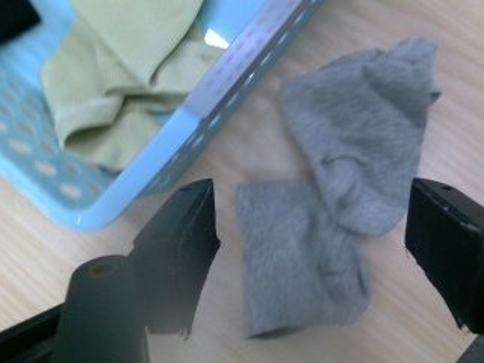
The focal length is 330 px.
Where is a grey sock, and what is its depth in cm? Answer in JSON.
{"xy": [306, 288], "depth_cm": 18.3}
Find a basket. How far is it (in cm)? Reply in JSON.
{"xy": [80, 194], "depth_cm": 14.3}
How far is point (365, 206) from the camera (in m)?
0.19
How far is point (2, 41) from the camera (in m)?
0.21
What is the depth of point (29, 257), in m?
0.22
